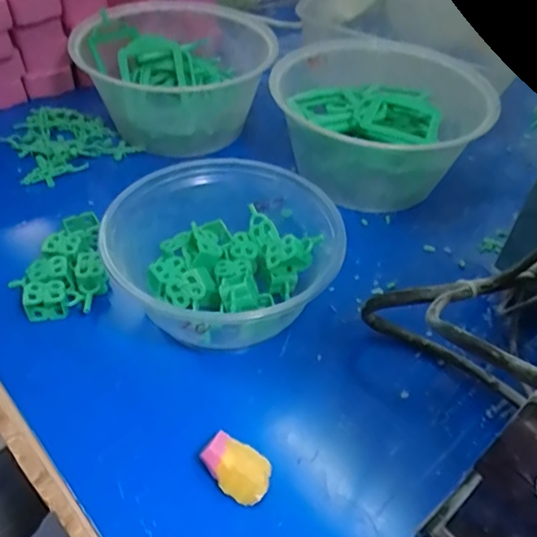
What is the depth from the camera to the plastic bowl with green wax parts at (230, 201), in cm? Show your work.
Edges: (98, 249), (346, 249)
Physical size parallel to the image plane ≈ 15.3 cm
Apparent size = 346 - 98 = 248 px
Focal length ≈ 520 px
Distance = focal length * physical size / apparent size = 520 * 15.3 / 248 = 32.1 cm
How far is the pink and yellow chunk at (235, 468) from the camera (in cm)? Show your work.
Edges: (204, 446), (266, 492)
Physical size parallel to the image plane ≈ 3.7 cm
Apparent size = sqrt((266 - 204)^2 + (492 - 446)^2) = 77 px
Distance = focal length * physical size / apparent size = 520 * 3.7 / 77 = 25.0 cm
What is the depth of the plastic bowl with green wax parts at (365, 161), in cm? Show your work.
Edges: (272, 98), (500, 99)
Physical size parallel to the image plane ≈ 18.4 cm
Apparent size = sqrt((500 - 272)^2 + (99 - 98)^2) = 228 px
Distance = focal length * physical size / apparent size = 520 * 18.4 / 228 = 42.0 cm
